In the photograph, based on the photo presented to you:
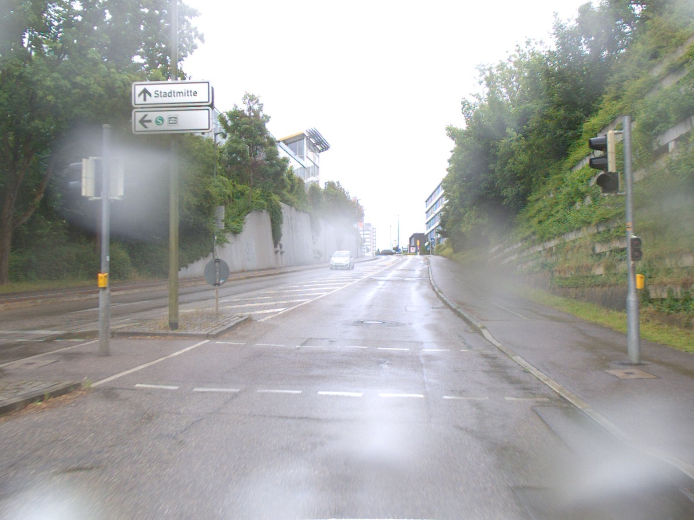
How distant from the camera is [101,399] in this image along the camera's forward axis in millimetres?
7413

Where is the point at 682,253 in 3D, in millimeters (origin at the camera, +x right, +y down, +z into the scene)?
(6511, -121, 13977)

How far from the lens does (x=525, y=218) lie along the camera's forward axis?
1395 inches

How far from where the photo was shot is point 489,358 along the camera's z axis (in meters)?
10.9

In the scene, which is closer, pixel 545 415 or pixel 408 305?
pixel 545 415

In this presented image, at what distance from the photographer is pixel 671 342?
39.2 ft

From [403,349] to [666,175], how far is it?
7.26m

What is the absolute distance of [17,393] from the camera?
698 cm

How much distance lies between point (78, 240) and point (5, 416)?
107 feet

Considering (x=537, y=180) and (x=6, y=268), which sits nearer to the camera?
(x=6, y=268)

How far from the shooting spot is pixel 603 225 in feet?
65.7

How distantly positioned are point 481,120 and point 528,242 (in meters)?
10.5

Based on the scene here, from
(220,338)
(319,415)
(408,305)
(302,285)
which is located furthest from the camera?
(302,285)

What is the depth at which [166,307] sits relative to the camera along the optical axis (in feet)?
67.6

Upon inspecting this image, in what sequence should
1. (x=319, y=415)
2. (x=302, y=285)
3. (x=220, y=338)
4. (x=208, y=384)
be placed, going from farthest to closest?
(x=302, y=285) > (x=220, y=338) > (x=208, y=384) > (x=319, y=415)

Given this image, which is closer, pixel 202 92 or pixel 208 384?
pixel 208 384

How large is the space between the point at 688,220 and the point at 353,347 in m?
7.15

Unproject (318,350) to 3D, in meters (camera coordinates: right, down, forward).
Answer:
(-0.45, 1.37, 11.45)

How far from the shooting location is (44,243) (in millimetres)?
30355

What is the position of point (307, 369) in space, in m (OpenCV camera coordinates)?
(-0.53, 1.41, 9.66)

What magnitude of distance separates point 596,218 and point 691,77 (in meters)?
5.35

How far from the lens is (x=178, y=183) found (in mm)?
36683

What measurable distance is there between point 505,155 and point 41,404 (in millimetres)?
32977
